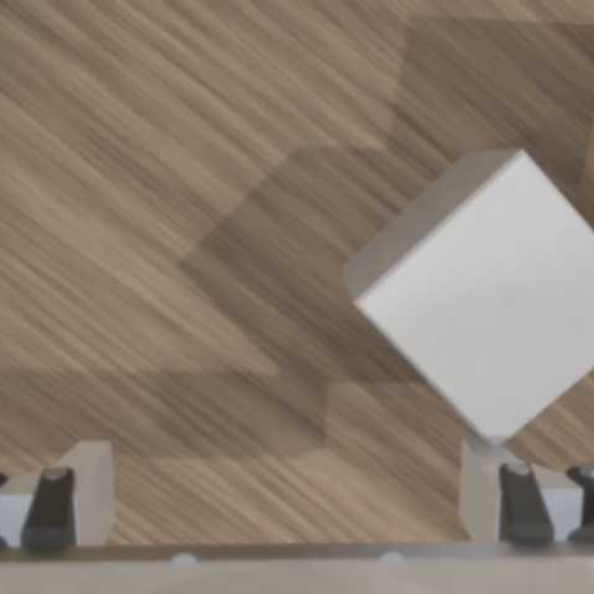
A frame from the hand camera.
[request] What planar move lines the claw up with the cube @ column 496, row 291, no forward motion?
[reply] Right: 0.045m; up: 0.048m.
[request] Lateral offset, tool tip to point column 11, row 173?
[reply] Left: 0.077m.
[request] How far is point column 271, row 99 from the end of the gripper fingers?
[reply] 0.101m.
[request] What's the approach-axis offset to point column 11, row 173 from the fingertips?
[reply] 0.040m.
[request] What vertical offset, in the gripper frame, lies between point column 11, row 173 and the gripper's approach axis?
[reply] Up: 0.073m.
